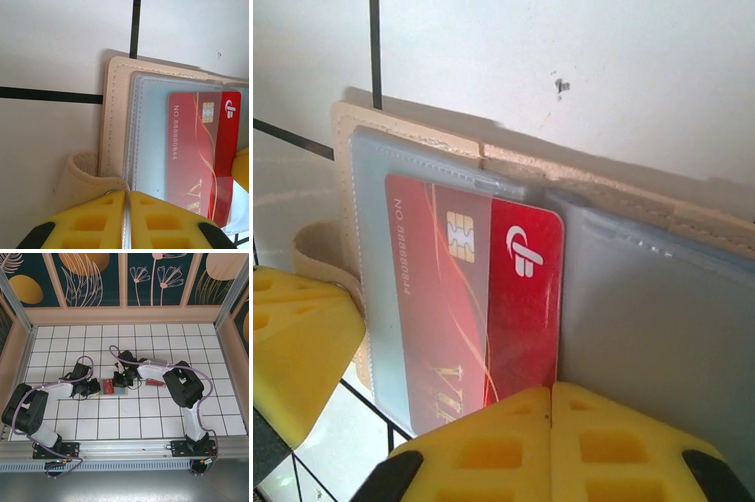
Q: How far to go forward till I'm level with the card at <481, 303> in mm?
A: 15 millimeters
Q: If I'm the end effector, what's the offset to the holder at <710, 345> from my fingertips in mm?
A: right: 27 millimeters, up: 27 millimeters, back: 12 millimeters
Q: to point at the card at <481, 303> how must the gripper move in left right and up down
Answer in mm.
A: left: 17 millimeters, up: 18 millimeters
